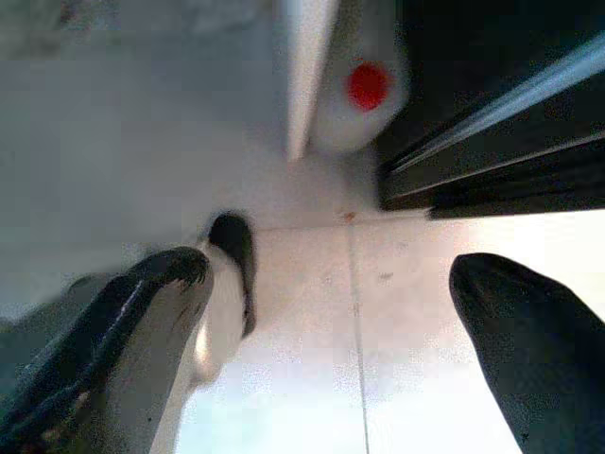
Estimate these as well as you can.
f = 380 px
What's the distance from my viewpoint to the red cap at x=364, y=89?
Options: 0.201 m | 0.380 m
0.380 m

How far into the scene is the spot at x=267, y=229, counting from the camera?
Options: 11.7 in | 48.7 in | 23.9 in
23.9 in

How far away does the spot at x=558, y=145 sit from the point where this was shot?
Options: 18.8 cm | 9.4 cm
18.8 cm

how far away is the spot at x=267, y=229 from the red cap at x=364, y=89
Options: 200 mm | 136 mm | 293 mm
293 mm

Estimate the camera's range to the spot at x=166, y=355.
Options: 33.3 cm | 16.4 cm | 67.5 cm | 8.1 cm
8.1 cm

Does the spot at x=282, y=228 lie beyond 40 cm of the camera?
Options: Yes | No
Yes

